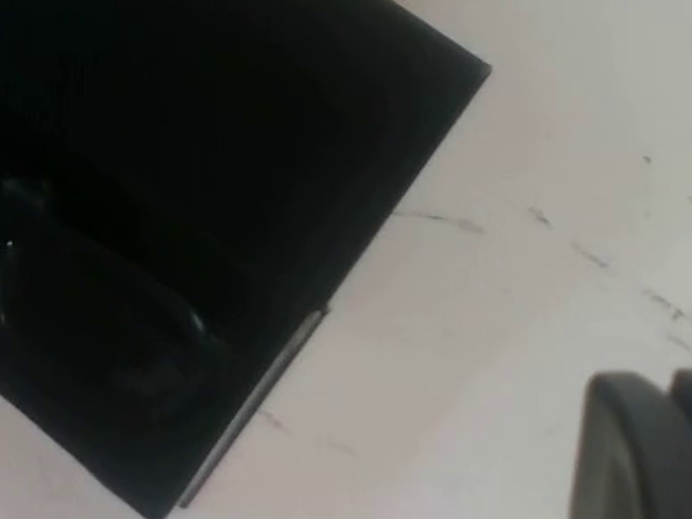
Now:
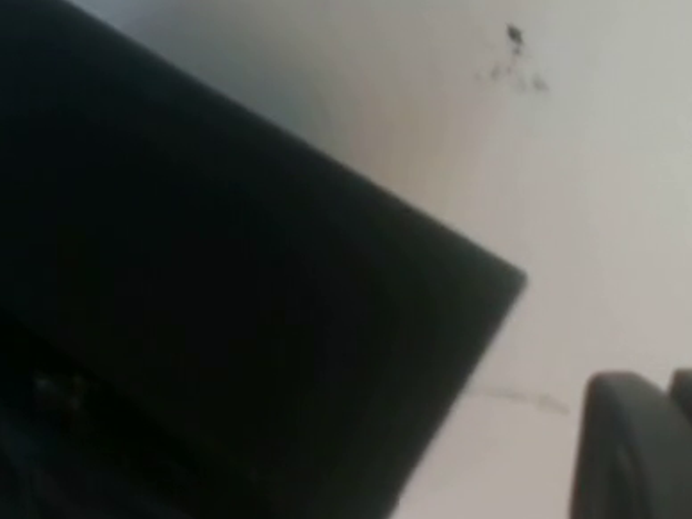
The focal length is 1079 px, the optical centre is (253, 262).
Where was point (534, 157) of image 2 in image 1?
[474, 19]
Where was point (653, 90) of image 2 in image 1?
out of view
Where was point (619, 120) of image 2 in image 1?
out of view
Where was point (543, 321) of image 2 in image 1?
[469, 157]
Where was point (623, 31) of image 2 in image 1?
out of view
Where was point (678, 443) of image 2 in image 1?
on the gripper
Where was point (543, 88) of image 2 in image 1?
out of view
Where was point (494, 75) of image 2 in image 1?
out of view
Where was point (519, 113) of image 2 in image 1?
out of view
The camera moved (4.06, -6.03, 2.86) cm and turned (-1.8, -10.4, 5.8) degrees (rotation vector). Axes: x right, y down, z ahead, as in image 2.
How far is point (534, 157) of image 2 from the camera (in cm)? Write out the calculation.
In image 1: (474, 19)
Lens distortion: small
With the camera's turn undone = (474, 19) rotated by (1.8, 10.4, -5.8) degrees = (661, -64)
Disparity in y = -64 - 157 = -221 px
Pixels from centre = -64 - 262 = -326 px
Depth = (focal length * move down - pixels from centre * move ahead) / disparity = (1079 * (-6.03) - (-326) * 2.86) / (-221) = (-6506.37 - (-932.36)) / (-221) = -5574.01 / (-221) = 25.2 cm
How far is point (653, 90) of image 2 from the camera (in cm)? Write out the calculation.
In image 1: out of view, so can't triangulate
Estimated depth ~ 24.2 cm
